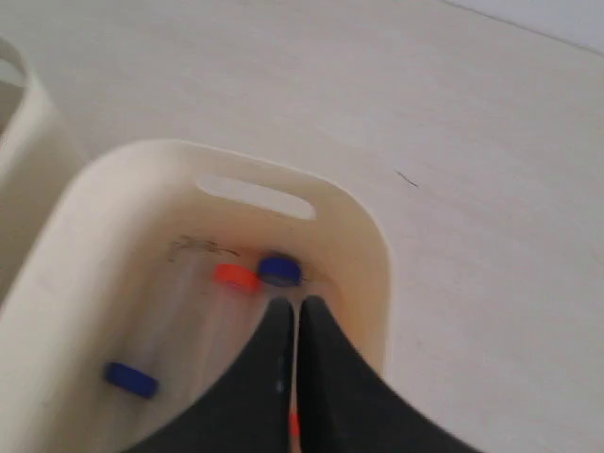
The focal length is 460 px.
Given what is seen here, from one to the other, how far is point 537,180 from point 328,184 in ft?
0.863

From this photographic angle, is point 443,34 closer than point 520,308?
No

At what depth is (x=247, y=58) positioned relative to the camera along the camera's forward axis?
49.2 centimetres

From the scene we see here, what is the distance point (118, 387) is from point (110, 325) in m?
0.048

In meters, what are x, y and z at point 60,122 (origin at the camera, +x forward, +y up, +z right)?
(0.335, 0.060, -0.171)

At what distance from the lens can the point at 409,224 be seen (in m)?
0.408

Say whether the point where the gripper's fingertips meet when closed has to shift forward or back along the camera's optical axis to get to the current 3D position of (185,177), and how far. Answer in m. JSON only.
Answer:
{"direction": "forward", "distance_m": 0.179}

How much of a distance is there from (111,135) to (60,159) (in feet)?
0.391

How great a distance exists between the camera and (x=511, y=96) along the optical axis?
47.4 centimetres

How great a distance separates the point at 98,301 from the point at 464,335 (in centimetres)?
26.9

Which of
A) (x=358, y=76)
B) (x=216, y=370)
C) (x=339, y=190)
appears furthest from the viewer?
(x=358, y=76)

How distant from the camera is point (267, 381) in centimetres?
7.8

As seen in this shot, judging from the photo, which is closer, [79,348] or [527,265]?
[79,348]

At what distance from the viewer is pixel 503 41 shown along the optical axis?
1.671 ft

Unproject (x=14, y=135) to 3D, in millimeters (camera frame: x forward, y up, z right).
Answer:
(275, 42, -167)

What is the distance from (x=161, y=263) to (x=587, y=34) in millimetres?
480

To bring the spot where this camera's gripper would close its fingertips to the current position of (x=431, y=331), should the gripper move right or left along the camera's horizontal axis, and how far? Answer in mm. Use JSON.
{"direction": "right", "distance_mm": 103}

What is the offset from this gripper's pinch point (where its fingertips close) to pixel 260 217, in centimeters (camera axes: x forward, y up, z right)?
(20.5, 2.4, -2.8)

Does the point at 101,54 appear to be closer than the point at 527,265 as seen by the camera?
No

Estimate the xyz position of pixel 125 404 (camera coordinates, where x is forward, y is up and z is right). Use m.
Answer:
(0.334, -0.141, -0.124)

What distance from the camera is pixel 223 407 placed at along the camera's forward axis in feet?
0.228

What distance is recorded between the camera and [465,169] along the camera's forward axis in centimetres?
43.4

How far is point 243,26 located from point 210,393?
497mm

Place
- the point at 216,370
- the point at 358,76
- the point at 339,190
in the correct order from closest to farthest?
the point at 339,190 → the point at 216,370 → the point at 358,76

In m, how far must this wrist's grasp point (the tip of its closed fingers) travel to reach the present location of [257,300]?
0.254

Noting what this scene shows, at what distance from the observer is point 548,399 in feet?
1.132

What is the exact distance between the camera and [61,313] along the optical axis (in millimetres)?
272
